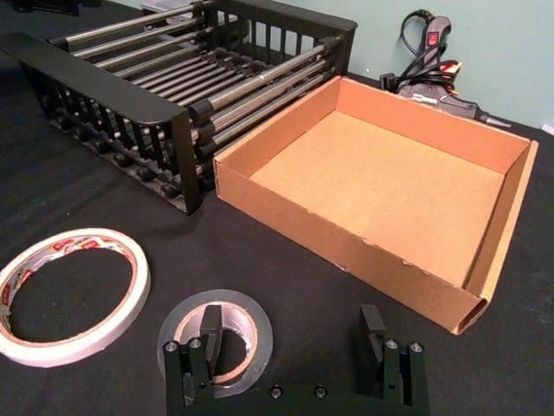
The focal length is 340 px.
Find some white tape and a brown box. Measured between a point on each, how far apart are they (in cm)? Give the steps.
White tape: pixel (37, 354), depth: about 17.9 cm
Brown box: pixel (401, 190), depth: about 30.2 cm
Offset in the image plane: about 25.5 cm
Depth offset = 30.2 - 17.9 = 12.3 cm
Total distance = sqrt(offset in the image plane^2 + depth offset^2) = sqrt(25.5^2 + 12.3^2) = 28.3 cm
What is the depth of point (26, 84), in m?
0.42
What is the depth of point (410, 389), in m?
0.14
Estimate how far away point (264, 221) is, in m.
0.27
